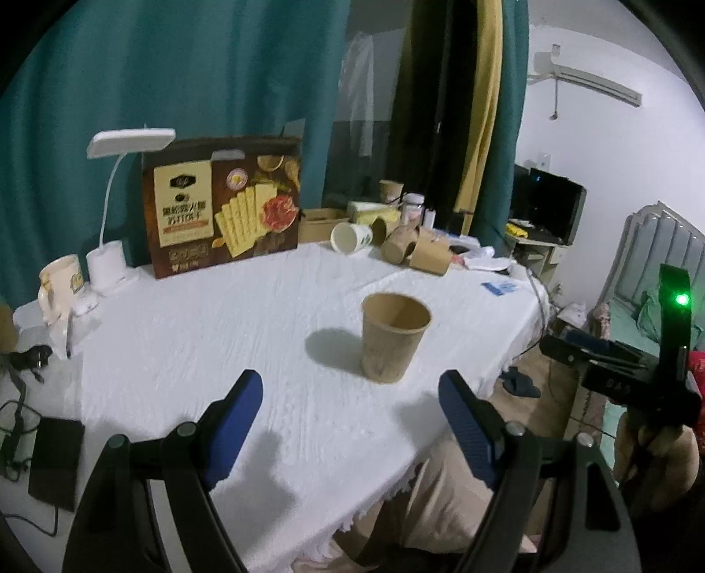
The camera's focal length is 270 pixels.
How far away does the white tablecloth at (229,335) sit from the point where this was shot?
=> About 34.4cm from the camera.
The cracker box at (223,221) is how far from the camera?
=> Depth: 48.8cm.
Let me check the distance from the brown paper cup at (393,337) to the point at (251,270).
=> They're about 36.8cm apart.
